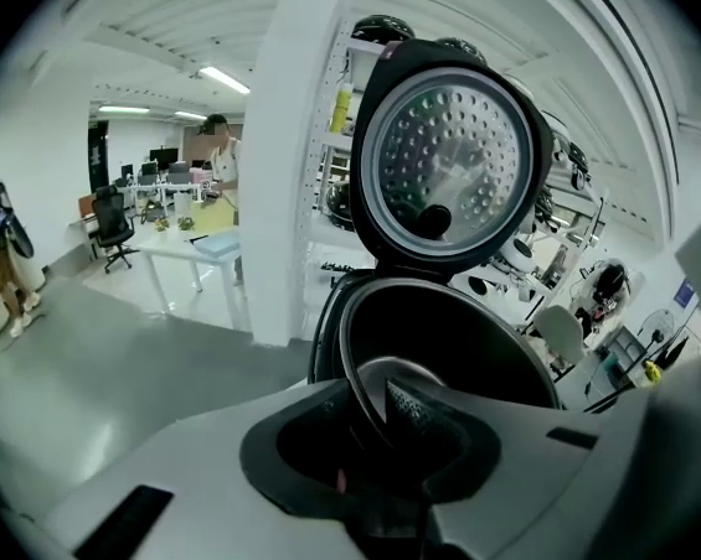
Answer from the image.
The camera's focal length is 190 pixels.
**What is the distance between the camera and point (199, 316) (millimetres)? Answer in JSON.**
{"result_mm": 1503}

**which one is more distant point (204, 180) or point (330, 229)
Answer in JSON.**
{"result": "point (204, 180)"}

**Report the depth value at point (407, 177). Report lengths in millimetres. Answer in JSON.**
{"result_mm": 201}

**Tell me the distance between the camera and point (530, 296). Report lengths in millimetres. Answer in JSON.**
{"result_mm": 999}

